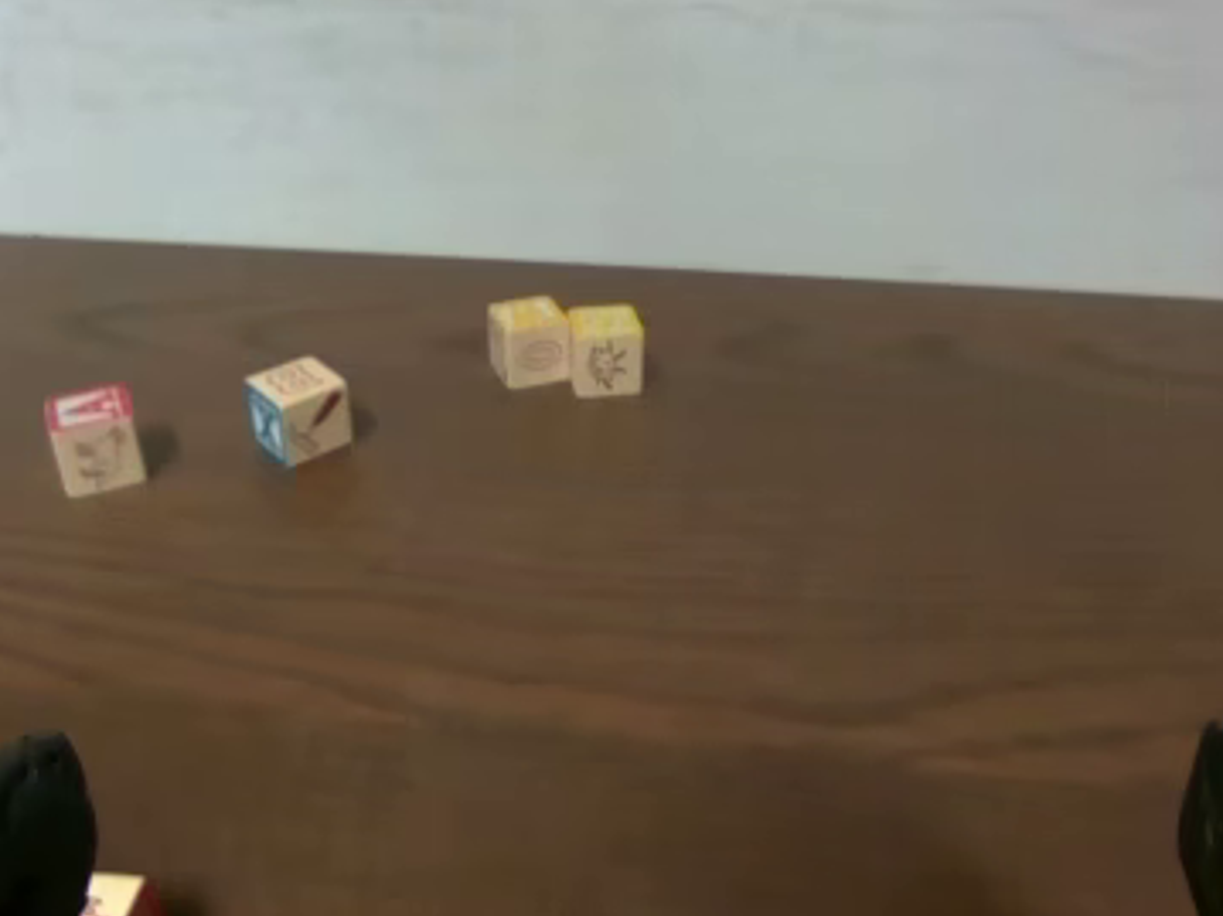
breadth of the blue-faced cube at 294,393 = 0.038 m
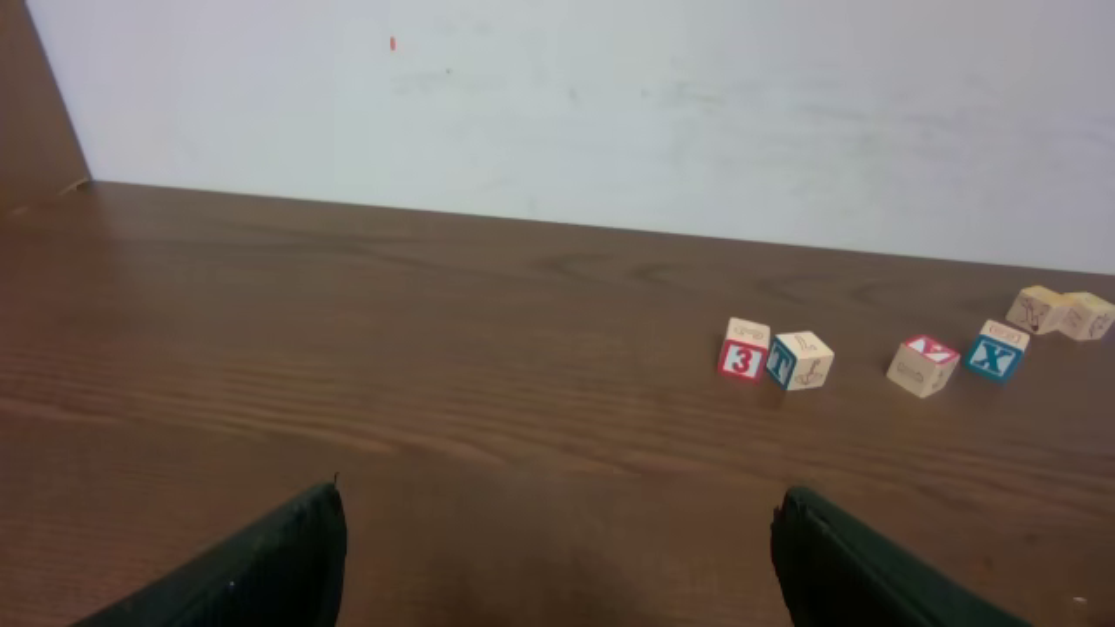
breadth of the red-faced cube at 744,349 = 0.029 m
